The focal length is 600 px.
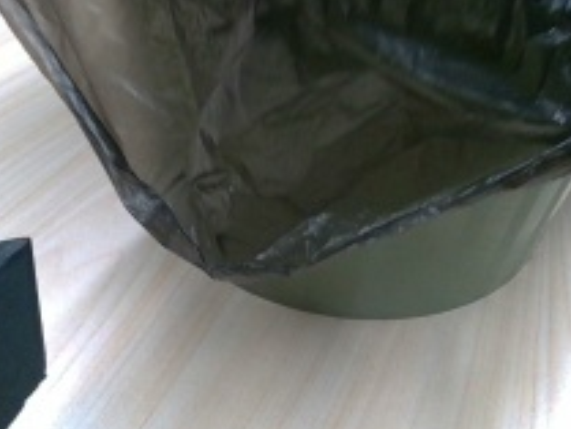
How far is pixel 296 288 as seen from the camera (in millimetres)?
198

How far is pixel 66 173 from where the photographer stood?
0.259m

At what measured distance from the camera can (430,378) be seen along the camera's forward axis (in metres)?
0.188

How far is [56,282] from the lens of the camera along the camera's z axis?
0.211 metres

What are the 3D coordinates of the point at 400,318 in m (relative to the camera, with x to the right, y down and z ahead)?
(0.039, 0.036, 0.204)

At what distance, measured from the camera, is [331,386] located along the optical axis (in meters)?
0.184

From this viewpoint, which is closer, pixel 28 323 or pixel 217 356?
pixel 28 323

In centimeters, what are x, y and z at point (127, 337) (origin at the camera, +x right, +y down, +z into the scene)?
(-5.2, 4.1, 19.5)

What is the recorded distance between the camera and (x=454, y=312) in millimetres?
208

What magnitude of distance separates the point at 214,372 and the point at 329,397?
36 millimetres

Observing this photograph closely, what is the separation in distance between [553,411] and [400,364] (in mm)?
47

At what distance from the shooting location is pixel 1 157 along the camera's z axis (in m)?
0.266

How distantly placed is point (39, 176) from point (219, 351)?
12.4 cm

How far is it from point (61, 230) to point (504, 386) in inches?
6.69

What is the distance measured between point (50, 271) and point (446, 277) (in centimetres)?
14.0

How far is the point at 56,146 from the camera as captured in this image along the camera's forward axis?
0.276 metres

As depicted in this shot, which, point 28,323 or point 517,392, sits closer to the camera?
point 28,323

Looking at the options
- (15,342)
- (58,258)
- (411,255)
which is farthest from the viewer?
(58,258)

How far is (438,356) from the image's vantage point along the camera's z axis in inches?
7.64

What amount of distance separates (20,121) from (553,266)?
251 millimetres

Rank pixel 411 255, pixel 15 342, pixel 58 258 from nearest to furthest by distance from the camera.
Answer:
pixel 15 342 → pixel 411 255 → pixel 58 258

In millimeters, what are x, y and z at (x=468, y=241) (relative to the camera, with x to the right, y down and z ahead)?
(56, 8, 182)
